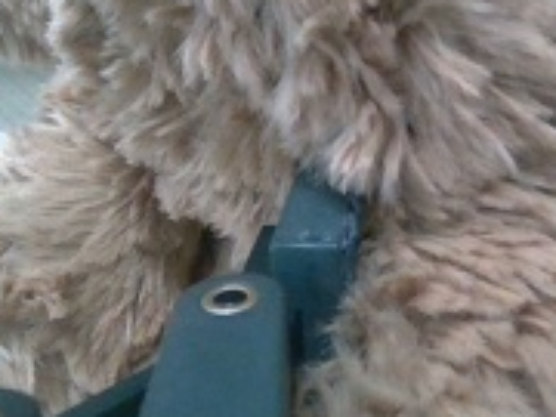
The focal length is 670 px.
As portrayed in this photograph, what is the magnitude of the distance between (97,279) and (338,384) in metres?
0.07

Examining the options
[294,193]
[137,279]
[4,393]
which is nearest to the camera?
[4,393]

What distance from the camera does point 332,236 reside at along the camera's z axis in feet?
0.25

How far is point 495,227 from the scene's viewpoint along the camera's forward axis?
2.98 inches

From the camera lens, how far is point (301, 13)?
0.08m

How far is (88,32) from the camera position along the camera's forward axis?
104 millimetres

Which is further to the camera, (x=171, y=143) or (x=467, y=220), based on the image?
(x=171, y=143)

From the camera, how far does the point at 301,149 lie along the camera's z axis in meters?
0.09

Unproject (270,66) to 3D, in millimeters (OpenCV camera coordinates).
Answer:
(-1, -18, 84)

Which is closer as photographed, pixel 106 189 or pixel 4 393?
pixel 4 393

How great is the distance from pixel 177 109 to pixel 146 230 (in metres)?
0.04

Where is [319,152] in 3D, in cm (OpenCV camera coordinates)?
(0.5, -0.7, 8.5)

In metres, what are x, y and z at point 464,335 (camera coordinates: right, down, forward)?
(0.019, 0.013, 0.068)

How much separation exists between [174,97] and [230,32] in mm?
19

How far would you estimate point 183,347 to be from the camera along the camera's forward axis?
6.8 centimetres

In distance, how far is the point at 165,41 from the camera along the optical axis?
0.10 meters

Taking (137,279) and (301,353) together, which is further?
(137,279)

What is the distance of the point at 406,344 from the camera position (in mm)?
70

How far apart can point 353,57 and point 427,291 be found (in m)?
0.03

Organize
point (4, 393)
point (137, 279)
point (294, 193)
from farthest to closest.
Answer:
point (137, 279)
point (294, 193)
point (4, 393)

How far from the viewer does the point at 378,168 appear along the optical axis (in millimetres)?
81

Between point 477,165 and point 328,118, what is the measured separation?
0.02 m
